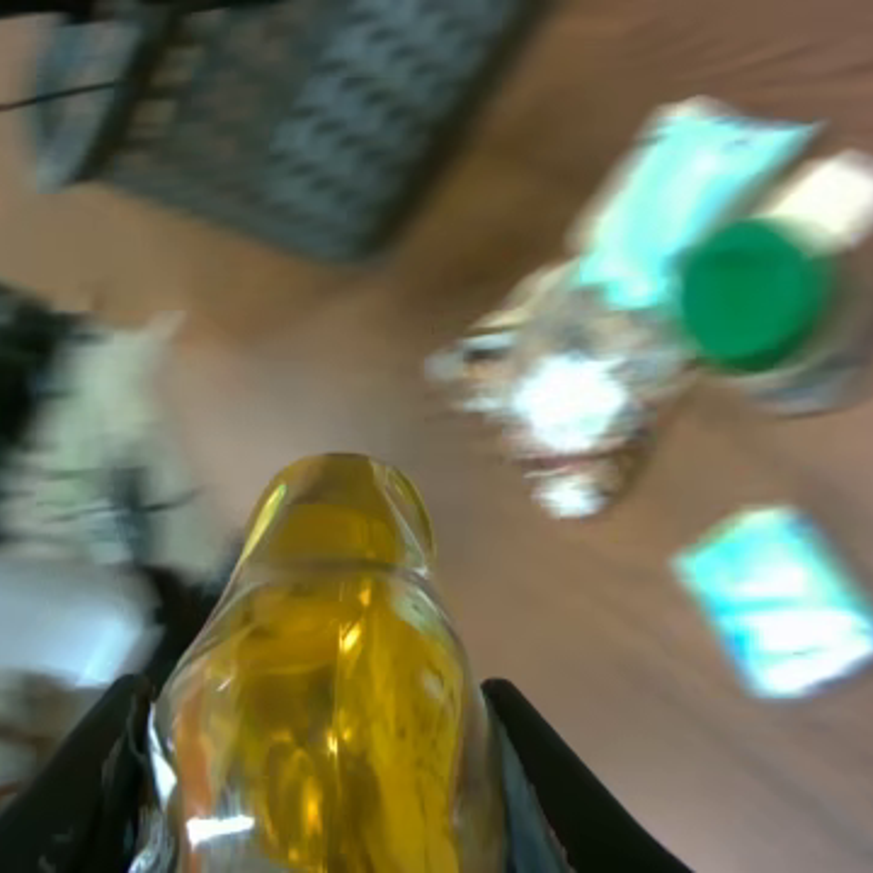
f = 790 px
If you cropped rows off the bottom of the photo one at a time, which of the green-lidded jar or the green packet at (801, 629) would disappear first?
The green packet
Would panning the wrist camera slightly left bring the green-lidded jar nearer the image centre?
No
